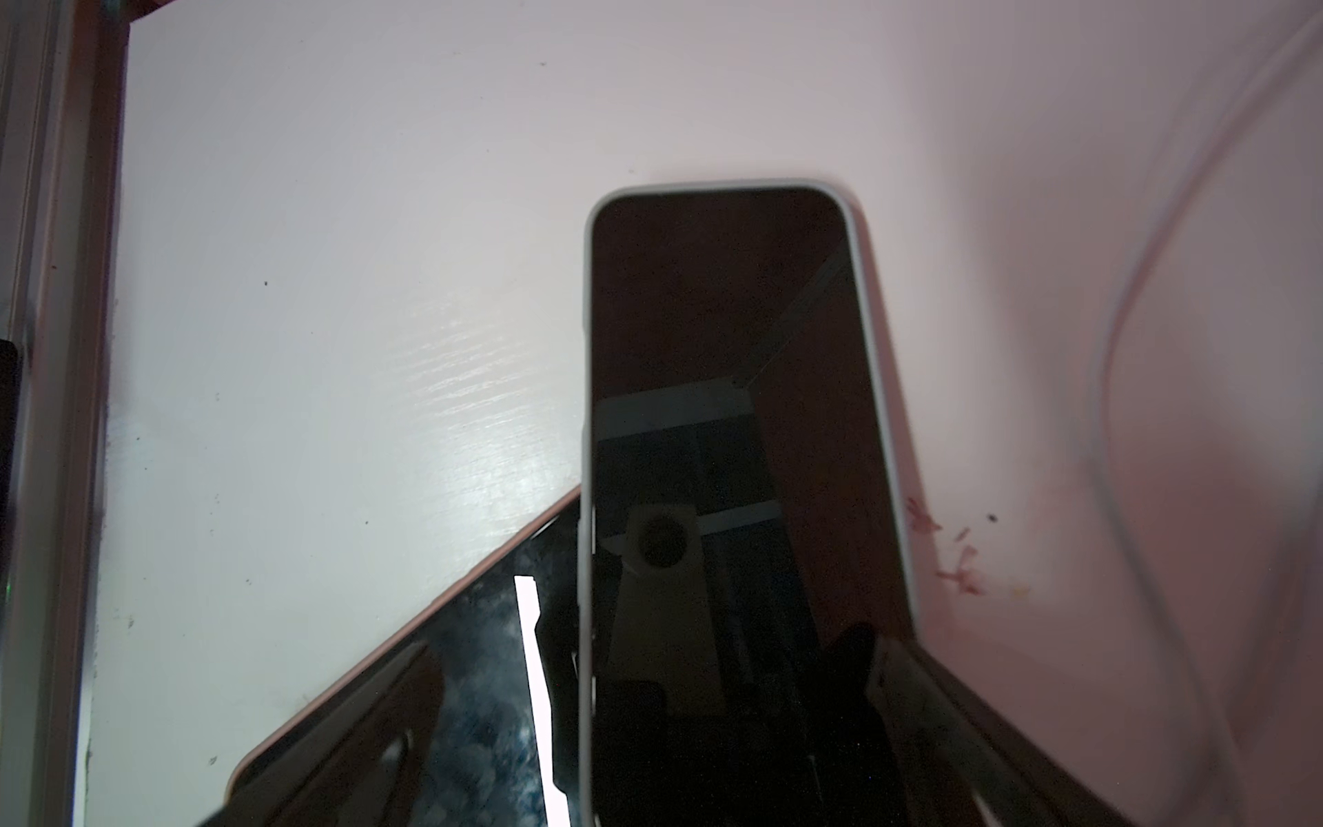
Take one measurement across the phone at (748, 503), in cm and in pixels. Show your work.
True span: about 8.1 cm
Edges: (583, 503), (897, 503)
Apparent span = 897 - 583 = 314 px
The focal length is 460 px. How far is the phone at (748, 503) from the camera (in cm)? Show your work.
Distance = focal length * true span / apparent span = 460 * 8.1 / 314 = 11.9 cm
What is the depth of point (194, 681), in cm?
15.6
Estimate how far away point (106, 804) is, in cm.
15.4
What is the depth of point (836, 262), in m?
0.130
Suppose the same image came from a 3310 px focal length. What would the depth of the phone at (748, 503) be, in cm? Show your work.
Distance = focal length * true span / apparent span = 3310 * 8.1 / 314 = 85.4 cm
